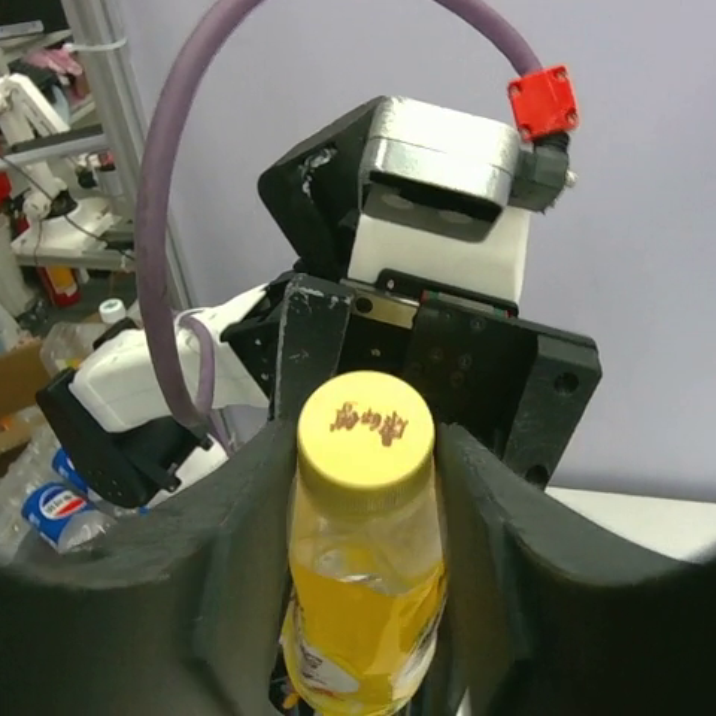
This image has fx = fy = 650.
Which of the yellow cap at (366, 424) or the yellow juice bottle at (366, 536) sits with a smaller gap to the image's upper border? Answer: The yellow cap
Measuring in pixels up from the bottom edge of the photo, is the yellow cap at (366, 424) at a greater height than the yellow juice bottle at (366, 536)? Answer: Yes
